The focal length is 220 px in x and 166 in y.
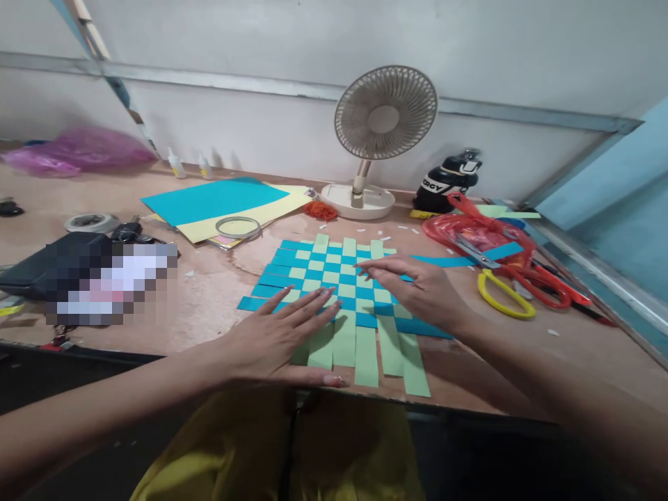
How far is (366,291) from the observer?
0.354 metres

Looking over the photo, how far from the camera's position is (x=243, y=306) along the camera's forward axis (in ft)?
0.974

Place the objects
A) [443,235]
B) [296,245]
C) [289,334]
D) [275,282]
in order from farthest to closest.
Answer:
[443,235]
[296,245]
[275,282]
[289,334]

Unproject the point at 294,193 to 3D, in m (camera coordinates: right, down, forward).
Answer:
(-0.102, -0.194, 0.555)

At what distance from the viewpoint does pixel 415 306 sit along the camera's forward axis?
223 mm

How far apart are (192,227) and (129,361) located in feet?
0.960

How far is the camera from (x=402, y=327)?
313mm

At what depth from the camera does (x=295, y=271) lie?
0.367 meters

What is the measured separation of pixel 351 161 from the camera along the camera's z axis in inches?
23.74

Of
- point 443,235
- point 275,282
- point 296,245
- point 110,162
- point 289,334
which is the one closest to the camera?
point 289,334

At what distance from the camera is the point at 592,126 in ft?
1.615

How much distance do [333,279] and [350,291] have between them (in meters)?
0.038

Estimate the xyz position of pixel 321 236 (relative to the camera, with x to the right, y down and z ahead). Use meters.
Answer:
(-0.027, -0.038, 0.445)

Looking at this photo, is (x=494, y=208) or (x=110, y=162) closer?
(x=494, y=208)

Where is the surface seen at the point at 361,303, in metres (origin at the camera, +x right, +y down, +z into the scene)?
(0.040, 0.105, 0.333)

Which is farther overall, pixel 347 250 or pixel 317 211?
pixel 317 211

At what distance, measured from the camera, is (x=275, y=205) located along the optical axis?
0.502 meters

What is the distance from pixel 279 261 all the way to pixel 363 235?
19.8cm

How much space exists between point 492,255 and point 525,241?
74 millimetres

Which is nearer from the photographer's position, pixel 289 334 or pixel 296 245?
pixel 289 334

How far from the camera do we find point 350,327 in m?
0.297

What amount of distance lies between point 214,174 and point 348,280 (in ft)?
1.983

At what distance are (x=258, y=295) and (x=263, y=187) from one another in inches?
16.50
